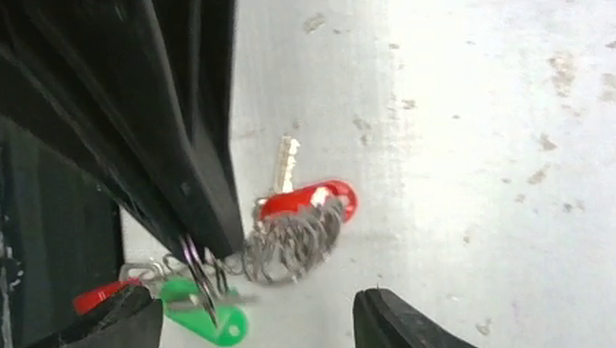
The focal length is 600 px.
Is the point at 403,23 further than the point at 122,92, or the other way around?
the point at 403,23

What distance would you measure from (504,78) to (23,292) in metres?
0.269

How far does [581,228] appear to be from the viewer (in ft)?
0.966

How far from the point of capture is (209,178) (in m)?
0.139

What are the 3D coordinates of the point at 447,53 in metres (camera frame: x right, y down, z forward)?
(0.068, -0.058, 0.303)

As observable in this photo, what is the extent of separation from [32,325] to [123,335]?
0.224m

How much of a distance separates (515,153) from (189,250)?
0.203m

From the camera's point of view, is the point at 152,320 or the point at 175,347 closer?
the point at 152,320

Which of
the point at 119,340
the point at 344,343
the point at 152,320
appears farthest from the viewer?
the point at 344,343

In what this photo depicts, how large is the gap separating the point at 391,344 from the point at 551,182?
216 millimetres

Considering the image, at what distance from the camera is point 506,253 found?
295mm

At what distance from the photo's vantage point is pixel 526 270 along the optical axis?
29.4 cm

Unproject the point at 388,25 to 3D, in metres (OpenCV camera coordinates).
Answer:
(0.039, -0.073, 0.305)

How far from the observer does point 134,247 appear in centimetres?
30.1

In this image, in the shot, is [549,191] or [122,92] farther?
[549,191]

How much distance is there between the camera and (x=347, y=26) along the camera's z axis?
1.003 ft

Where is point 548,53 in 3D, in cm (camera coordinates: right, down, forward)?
(11.6, -5.8, 30.2)

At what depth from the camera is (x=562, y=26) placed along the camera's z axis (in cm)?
30.2

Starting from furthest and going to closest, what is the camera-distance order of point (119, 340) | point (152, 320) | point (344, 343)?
point (344, 343) → point (152, 320) → point (119, 340)

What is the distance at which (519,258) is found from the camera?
29.4 centimetres

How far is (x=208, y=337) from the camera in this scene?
29.5 cm

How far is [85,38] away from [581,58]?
0.865 ft

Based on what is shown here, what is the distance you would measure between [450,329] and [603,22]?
16.6cm
